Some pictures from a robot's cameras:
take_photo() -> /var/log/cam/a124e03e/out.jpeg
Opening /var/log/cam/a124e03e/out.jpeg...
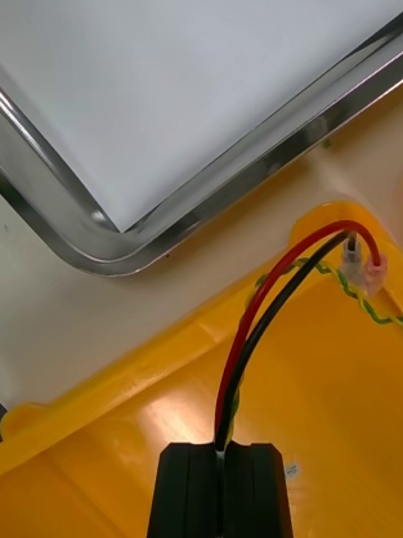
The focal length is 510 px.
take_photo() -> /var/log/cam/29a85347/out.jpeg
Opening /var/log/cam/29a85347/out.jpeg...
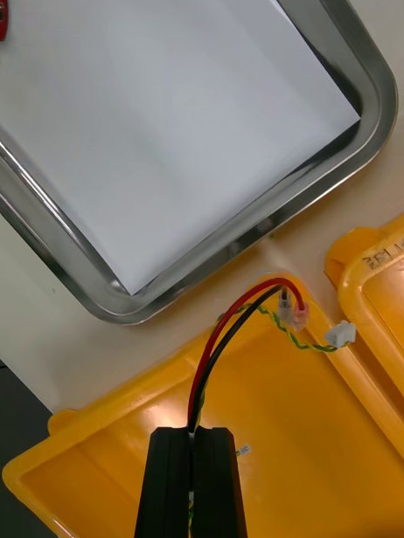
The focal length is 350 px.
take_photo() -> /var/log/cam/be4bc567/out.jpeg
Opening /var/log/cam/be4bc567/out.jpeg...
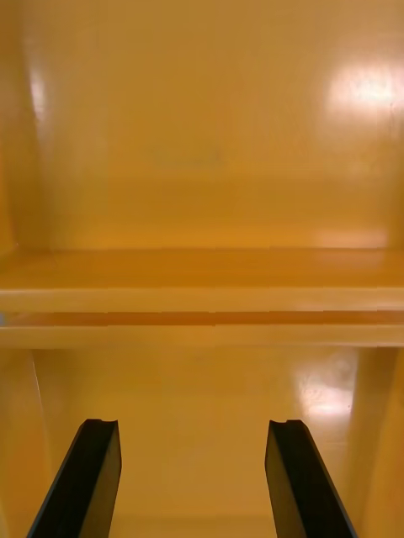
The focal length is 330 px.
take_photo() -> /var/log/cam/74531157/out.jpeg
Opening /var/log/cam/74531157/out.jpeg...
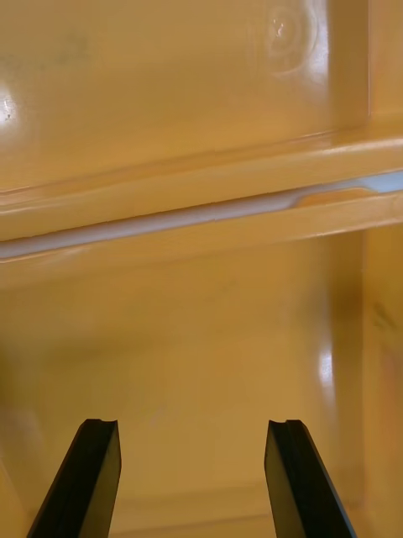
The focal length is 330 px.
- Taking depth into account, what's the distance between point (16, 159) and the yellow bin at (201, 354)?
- 6.9 inches
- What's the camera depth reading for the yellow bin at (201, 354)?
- 9.6 inches
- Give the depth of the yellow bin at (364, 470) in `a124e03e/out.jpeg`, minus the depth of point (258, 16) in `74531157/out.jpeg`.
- 6.5 inches
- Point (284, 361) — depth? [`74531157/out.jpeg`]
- 9.7 inches
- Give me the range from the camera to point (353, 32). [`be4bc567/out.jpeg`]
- 7.8 inches
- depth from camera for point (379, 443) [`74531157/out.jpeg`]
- 9.9 inches
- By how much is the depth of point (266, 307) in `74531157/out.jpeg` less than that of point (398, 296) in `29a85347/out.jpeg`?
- 1.5 inches
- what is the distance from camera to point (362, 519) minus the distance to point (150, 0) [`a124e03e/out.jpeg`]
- 4.7 inches
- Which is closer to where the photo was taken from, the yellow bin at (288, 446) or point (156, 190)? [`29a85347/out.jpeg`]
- point (156, 190)
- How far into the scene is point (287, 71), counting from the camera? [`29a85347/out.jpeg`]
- 9.0 inches
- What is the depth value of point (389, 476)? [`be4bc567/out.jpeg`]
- 11.5 inches
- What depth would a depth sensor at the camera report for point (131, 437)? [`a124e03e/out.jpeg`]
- 14.2 inches
